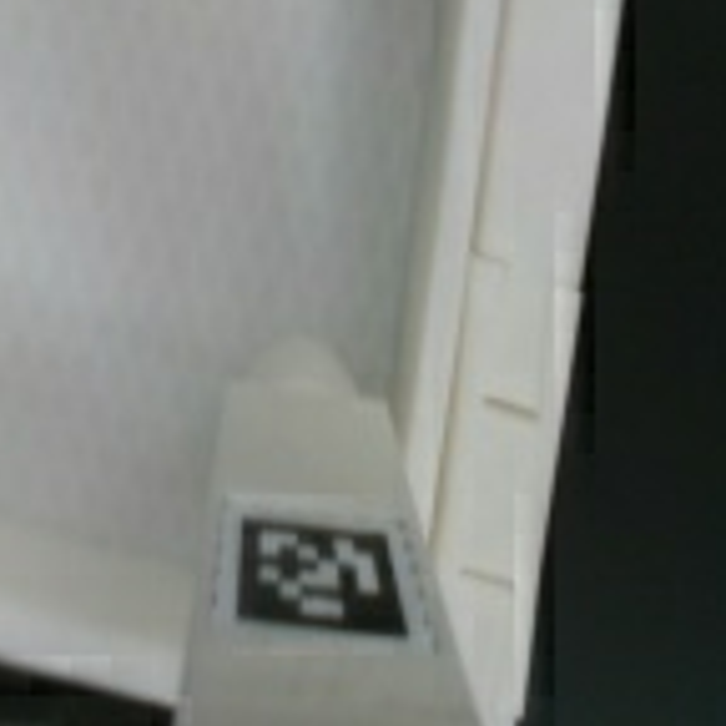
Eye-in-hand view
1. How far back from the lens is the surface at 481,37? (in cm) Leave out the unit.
14.7
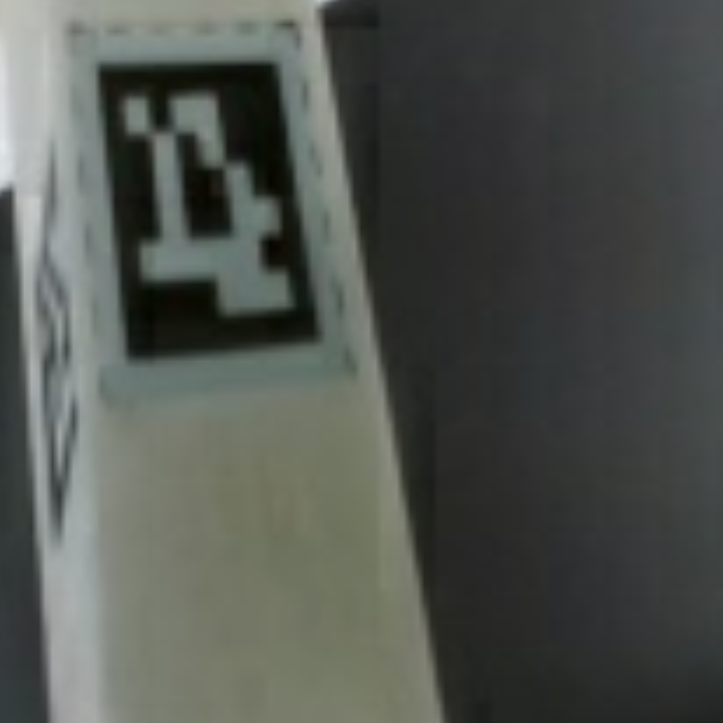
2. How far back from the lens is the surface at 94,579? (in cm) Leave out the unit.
9.6
